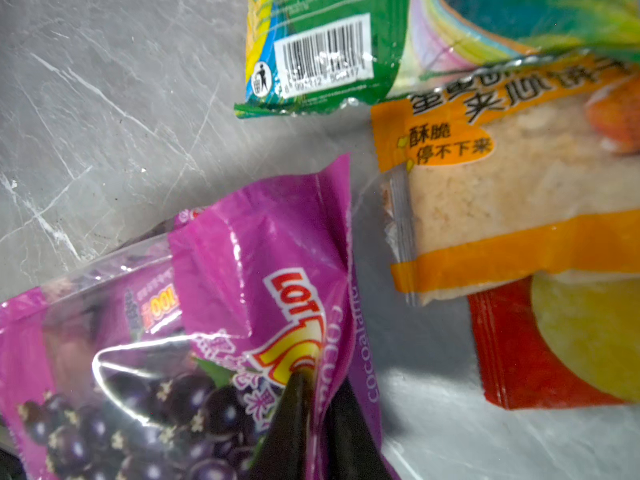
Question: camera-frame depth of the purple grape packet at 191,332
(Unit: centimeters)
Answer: Roughly 8.5 cm from the viewpoint.

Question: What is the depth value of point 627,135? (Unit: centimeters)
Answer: Depth: 6.8 cm.

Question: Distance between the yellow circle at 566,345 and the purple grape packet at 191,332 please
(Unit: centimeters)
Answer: approx 12.3 cm

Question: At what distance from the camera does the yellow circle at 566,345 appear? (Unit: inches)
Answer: It's about 3.6 in away.

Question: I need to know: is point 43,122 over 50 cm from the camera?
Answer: Nope.

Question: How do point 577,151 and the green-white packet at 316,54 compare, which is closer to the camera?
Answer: I'd say point 577,151.

